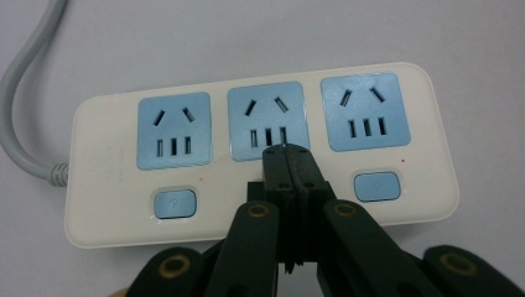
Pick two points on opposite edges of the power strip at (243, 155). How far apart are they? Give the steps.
Physical span ≈ 16.4 cm
Endpoints: (70, 170), (445, 139)
Span in pixels = sqrt((445 - 70)^2 + (170 - 139)^2) = 376 px
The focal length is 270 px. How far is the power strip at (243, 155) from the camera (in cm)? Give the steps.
Depth = focal length * physical span / span in pixels = 270 * 16.4 / 376 = 11.8 cm
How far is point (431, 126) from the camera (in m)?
0.111
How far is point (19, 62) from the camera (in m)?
0.158
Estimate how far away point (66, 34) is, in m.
0.174
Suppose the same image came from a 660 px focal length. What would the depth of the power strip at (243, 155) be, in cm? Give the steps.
Depth = focal length * physical span / span in pixels = 660 * 16.4 / 376 = 28.8 cm
